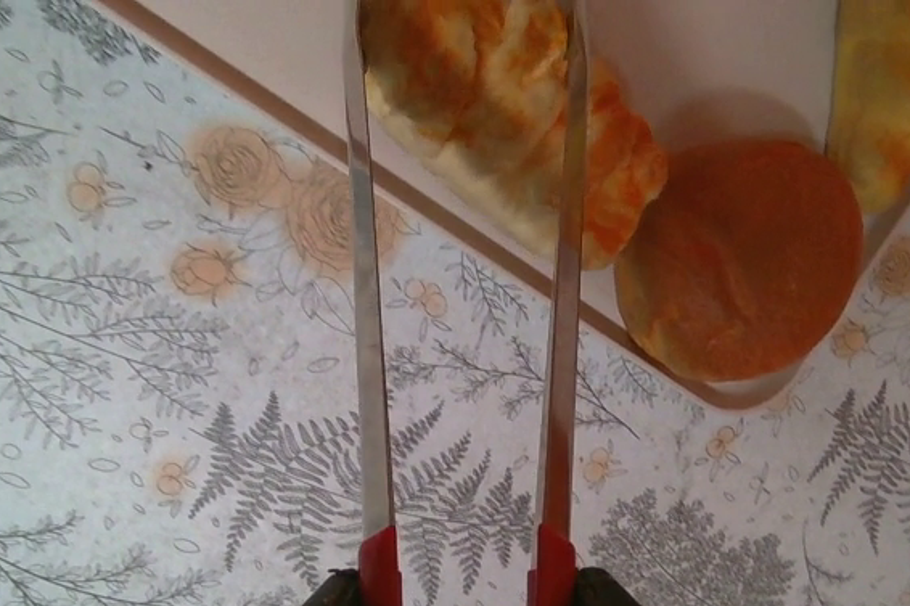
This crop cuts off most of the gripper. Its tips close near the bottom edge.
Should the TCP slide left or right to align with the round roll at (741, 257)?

Right, no doubt.

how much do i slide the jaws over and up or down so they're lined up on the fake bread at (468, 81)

Adjust 0.002 m right and 0.071 m up.

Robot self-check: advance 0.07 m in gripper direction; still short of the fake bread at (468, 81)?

yep

